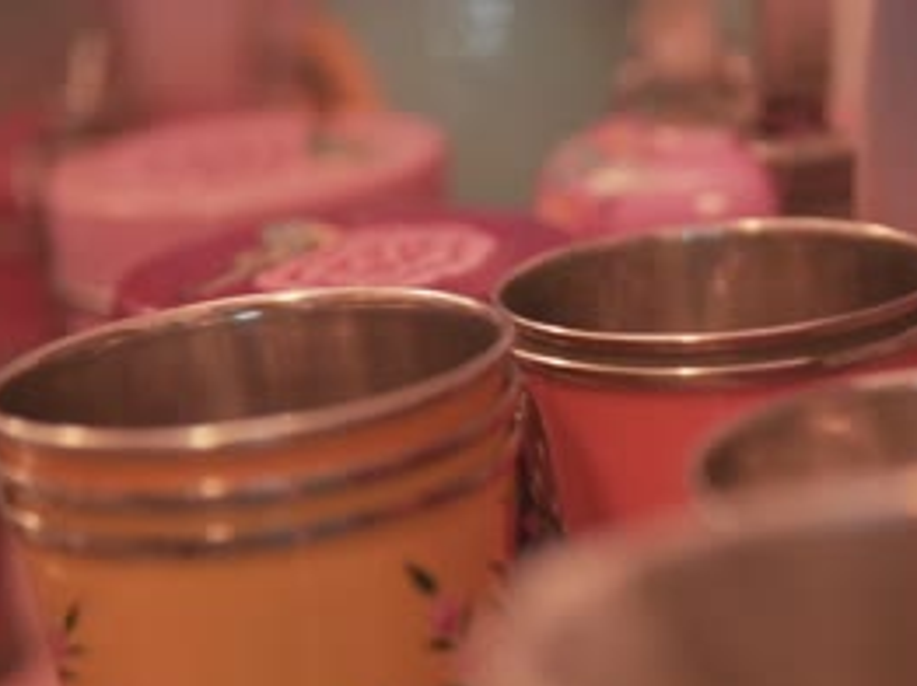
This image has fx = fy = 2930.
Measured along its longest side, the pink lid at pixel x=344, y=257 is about 3.7 inches.
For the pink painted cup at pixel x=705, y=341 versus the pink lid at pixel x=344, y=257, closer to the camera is the pink painted cup.
